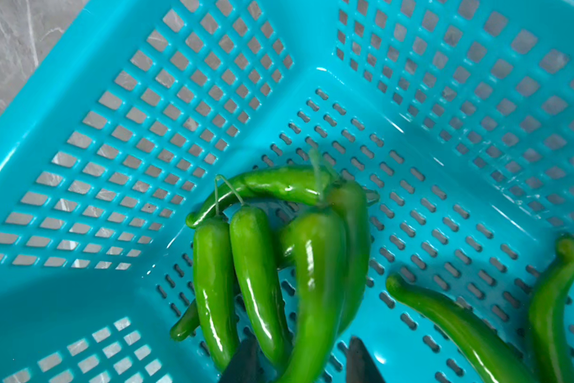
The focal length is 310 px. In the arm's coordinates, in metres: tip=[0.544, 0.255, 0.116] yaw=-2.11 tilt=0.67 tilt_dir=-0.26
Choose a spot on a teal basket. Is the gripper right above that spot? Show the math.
Teal basket: at (491, 25)
Spot straight below the gripper: (322, 323)
Offset right in the picture ≈ 0.065 m
Offset up in the picture ≈ 0.103 m
Picture right, in the arm's axes = (cos(yaw), sin(yaw)) = (cos(-2.11), sin(-2.11)) = (-0.513, -0.858)
Picture up, in the arm's axes = (-sin(yaw), cos(yaw)) = (0.858, -0.513)
Move = offset right * picture right + offset up * picture up = 0.065 * (-0.513, -0.858) + 0.103 * (0.858, -0.513) = (0.055, -0.109) m
New position = tip + move = (0.544, 0.255) + (0.055, -0.109) = (0.599, 0.146) m
Length of the move = sqrt(0.055^2 + (-0.109)^2) = 0.122 m
Lined up (within 0.02 m)? 0.122 >= 0.02, so no
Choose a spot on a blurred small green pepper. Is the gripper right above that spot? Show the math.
Blurred small green pepper: at (318, 272)
Spot straight below the gripper: (322, 323)
Offset right in the picture ≈ -0.002 m
Offset up in the picture ≈ 0.020 m
Picture right, in the arm's axes = (cos(yaw), sin(yaw)) = (cos(-2.11), sin(-2.11)) = (-0.513, -0.858)
Picture up, in the arm's axes = (-sin(yaw), cos(yaw)) = (0.858, -0.513)
Move = offset right * picture right + offset up * picture up = -0.002 * (-0.513, -0.858) + 0.020 * (0.858, -0.513) = (0.018, -0.009) m
New position = tip + move = (0.544, 0.255) + (0.018, -0.009) = (0.562, 0.246) m
Length of the move = sqrt(0.018^2 + (-0.009)^2) = 0.02012 m
Lined up (within 0.02 m)? 0.02012 >= 0.02, so no
